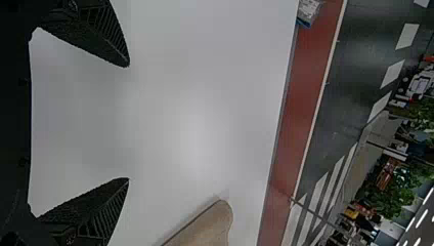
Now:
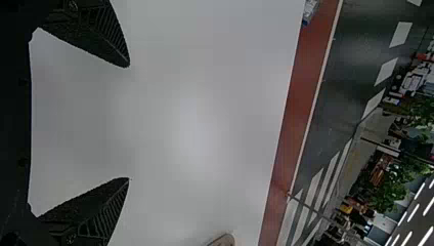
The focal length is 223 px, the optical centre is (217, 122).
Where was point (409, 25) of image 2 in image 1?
[416, 26]
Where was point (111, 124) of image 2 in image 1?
[66, 136]
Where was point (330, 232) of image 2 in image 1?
[335, 237]
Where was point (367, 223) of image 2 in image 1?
[374, 229]
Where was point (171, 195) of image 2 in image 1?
[149, 211]
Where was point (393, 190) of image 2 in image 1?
[400, 195]
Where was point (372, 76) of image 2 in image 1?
[377, 78]
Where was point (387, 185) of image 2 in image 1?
[394, 189]
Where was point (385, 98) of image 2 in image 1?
[391, 101]
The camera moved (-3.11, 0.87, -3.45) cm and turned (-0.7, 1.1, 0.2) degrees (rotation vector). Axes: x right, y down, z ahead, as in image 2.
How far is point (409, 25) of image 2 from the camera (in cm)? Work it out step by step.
Match in image 1: (416, 26)
Lens distortion: small
With the camera's turn undone = (416, 26) rotated by (0.7, -1.1, -0.2) degrees = (409, 24)
Disparity in y = 24 - 25 = -1 px, too small to triangulate
Depth by eye ~ 590.0 cm
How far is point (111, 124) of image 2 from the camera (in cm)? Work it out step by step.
Match in image 1: (66, 136)
Lens distortion: small
With the camera's turn undone = (66, 136) rotated by (0.7, -1.1, -0.2) degrees = (60, 134)
Disparity in x = 60 - 111 = -51 px
Pixels from centre = 60 - 217 = -157 px
Depth = (focal length * move right - pixels from centre * move ahead) / disparity = (223 * (-3.11) - (-157) * (-3.45)) / (-51) = (-693.53 - 541.65) / (-51) = -1235.18 / (-51) = 24.2 cm
